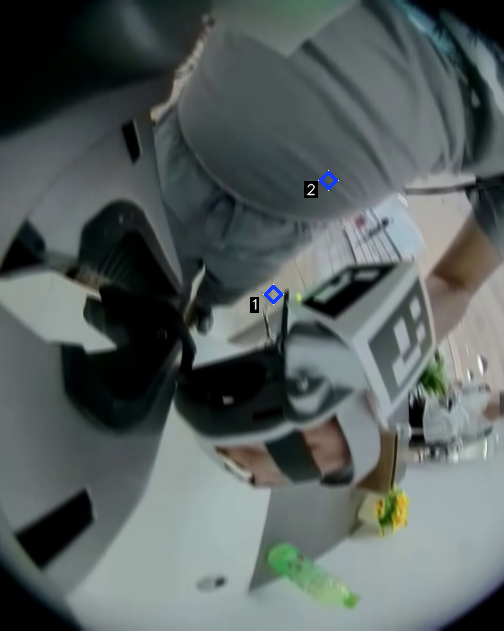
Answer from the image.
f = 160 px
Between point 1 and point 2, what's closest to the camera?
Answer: point 2
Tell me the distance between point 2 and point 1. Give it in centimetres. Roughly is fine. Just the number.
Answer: 133
